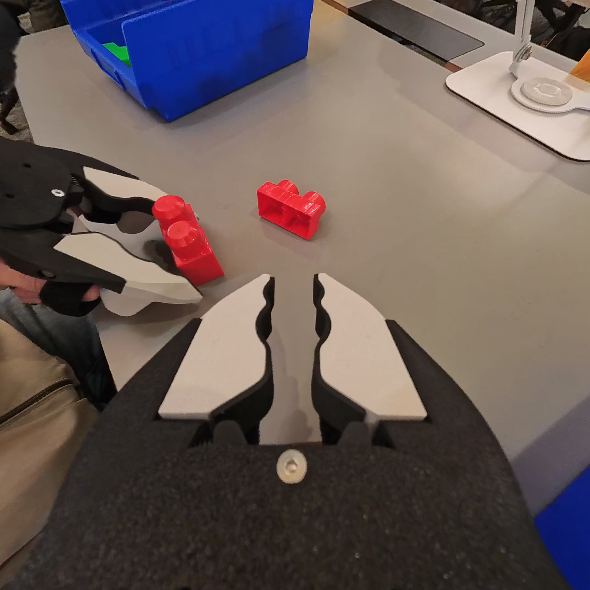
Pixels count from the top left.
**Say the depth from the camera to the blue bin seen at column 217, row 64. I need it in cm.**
That's 33.1 cm.

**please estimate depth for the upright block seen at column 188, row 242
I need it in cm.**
Looks like 19.3 cm.

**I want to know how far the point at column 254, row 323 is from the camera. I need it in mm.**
I'd say 91 mm.

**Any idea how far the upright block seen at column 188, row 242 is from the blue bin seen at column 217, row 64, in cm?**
I'd say 30.2 cm.

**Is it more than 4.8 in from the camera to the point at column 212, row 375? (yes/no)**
no

